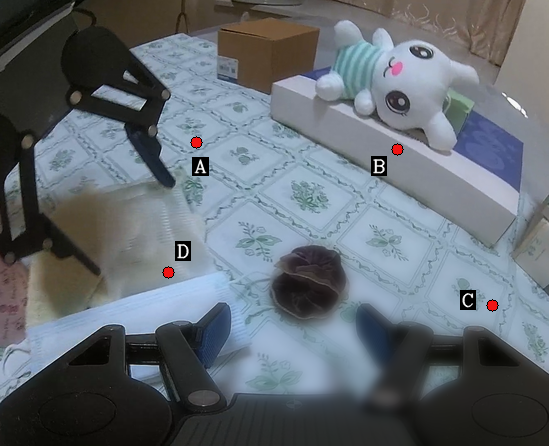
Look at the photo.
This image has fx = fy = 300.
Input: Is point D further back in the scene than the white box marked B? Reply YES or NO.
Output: NO
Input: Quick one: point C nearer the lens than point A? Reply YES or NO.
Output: YES
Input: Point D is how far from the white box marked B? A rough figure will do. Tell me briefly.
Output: Roughly 27 cm.
